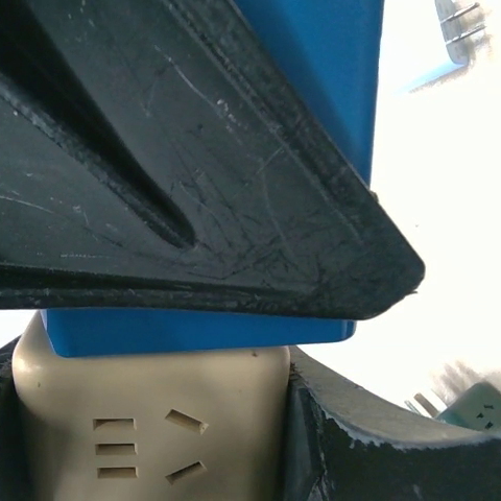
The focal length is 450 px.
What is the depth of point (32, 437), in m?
0.09
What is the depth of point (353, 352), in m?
0.38
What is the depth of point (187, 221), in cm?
6.4
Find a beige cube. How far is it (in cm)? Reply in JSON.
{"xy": [151, 449], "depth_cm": 8.7}
